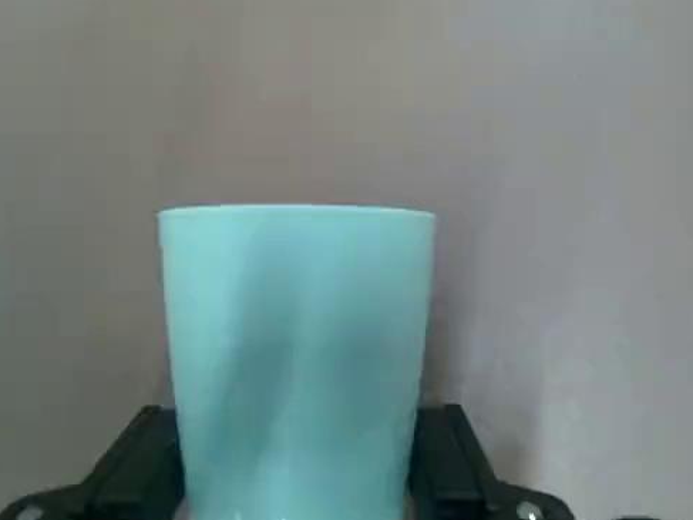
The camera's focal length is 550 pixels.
**Question:** Measure the point at (10, 429) to the point at (542, 165), straight line. Measure in m.
**Answer:** 0.207

**Question:** Measure the point at (120, 349) to the point at (572, 411), straight line. Measure in m.
**Answer:** 0.153

**Question:** Measure the point at (508, 264) to the point at (312, 141), straight line. Measure in m.
**Answer:** 0.081

**Question:** How far is the point at (542, 165) from where the picture was taken (m)?
**Answer:** 0.189

